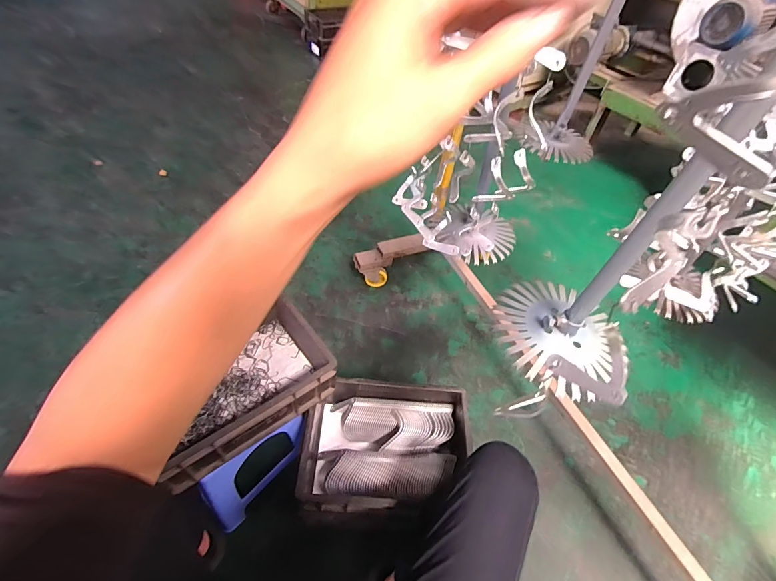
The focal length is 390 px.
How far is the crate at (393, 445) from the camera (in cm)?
83.9
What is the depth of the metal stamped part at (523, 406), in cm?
48.2
